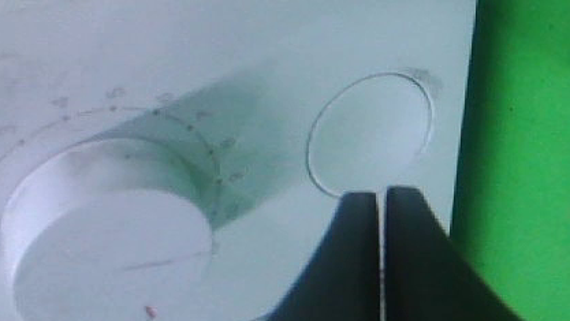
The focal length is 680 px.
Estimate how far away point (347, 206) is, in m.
0.107
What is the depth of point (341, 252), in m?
0.092
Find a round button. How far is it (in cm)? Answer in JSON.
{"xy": [371, 133], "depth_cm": 16.2}
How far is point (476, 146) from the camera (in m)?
0.202
